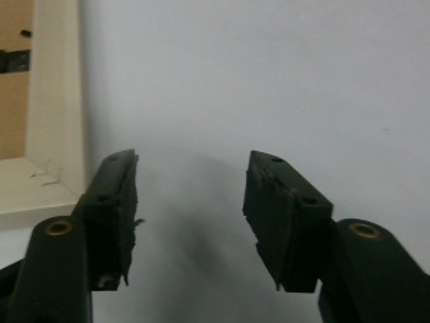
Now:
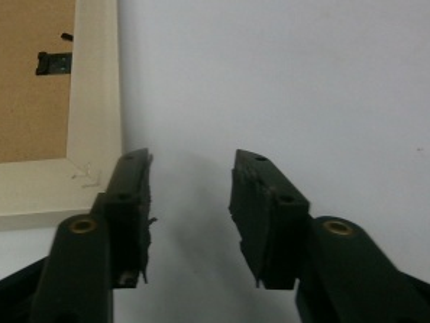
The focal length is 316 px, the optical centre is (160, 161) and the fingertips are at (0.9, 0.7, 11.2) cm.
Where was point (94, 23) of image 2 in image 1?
[54, 18]
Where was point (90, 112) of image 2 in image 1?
[53, 110]
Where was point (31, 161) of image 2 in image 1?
out of view
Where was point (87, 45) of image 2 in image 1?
[47, 41]
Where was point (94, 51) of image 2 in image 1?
[54, 47]
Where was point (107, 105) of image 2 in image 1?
[68, 101]
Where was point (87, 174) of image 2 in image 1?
[47, 172]
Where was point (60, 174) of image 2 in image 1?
[19, 174]
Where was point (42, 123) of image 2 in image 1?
[4, 124]
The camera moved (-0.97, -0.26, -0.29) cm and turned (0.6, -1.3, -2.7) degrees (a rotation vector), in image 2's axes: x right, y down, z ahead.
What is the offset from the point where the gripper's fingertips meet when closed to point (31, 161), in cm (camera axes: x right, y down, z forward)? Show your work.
Same point in image 1: out of view, so can't triangulate
Depth ≈ 12.5 cm
Right of the camera = (x - centre x) · depth / focal length = (31 - 160) · 12.5 / 316 = -5.1 cm
Down from the camera = (y - centre y) · depth / focal length = (161 - 161) · 12.5 / 316 = 0.0 cm
From the fingertips = (right, down, depth) - fingertips = (-5.1, 0.0, 12.5) - (0.9, 0.7, 11.2) = (-6.0, -0.7, 1.3) cm
Between the fingers? no
